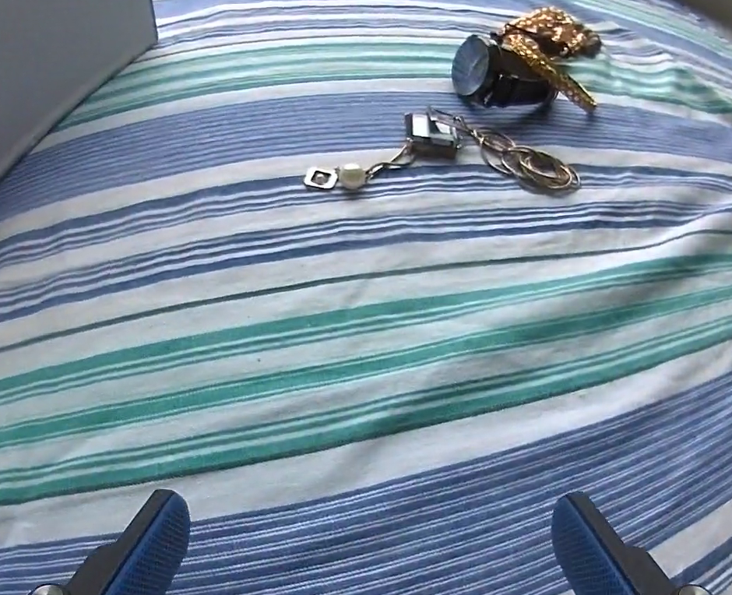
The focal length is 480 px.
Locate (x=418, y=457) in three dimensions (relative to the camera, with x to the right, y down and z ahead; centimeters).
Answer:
(1.7, 5.0, 14.4)

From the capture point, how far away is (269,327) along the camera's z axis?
0.540ft

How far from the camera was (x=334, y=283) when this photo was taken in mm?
178

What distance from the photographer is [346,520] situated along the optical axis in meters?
0.130

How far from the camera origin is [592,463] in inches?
5.78

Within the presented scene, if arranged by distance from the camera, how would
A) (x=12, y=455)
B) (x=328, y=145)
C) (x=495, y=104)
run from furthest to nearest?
(x=495, y=104), (x=328, y=145), (x=12, y=455)

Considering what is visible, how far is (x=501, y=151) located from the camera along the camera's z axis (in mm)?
232

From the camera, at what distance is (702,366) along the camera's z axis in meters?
0.176

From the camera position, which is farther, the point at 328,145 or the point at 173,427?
the point at 328,145

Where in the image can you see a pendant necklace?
(388, 160)

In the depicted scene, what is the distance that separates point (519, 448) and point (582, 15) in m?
0.447

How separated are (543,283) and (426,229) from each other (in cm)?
5.3

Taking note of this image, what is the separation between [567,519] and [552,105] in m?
0.258

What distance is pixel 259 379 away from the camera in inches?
6.05

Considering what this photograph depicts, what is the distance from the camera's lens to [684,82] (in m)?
0.336

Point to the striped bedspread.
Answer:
(372,347)

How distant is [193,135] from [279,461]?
0.167m

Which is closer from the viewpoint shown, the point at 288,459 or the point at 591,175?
the point at 288,459

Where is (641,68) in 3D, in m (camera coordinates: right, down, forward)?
(0.242, -0.215, 0.345)

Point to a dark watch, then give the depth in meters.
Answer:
(493, 71), 0.233 meters
